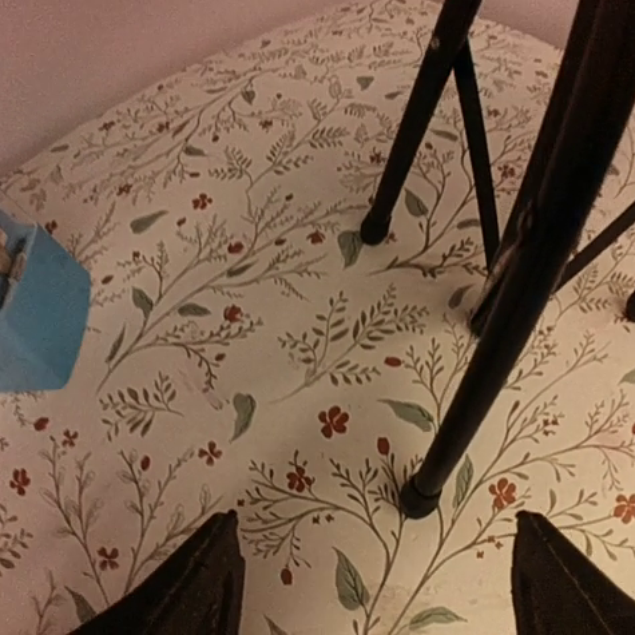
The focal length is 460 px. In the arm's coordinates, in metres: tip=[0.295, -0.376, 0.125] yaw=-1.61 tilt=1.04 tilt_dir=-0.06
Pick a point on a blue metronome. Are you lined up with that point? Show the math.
Blue metronome: at (12, 308)
Going straight down, the gripper lands at: (369, 561)
Offset right in the image ≈ -0.198 m
Offset up in the image ≈ 0.100 m
Image right, in the arm's axes = (cos(yaw), sin(yaw)) = (cos(-1.61), sin(-1.61)) = (-0.039, -0.999)
Image up, in the arm's axes = (-sin(yaw), cos(yaw)) = (0.999, -0.039)
Move = offset right · image right + offset up · image up = -0.198 · (-0.039, -0.999) + 0.100 · (0.999, -0.039) = (0.108, 0.194) m
Target = tip + move = (0.295, -0.376) + (0.108, 0.194) = (0.403, -0.182) m
Distance to move = √(0.108² + 0.194²) = 0.222 m
Lined up (within 0.02 m)? 0.222 ≥ 0.02, so no
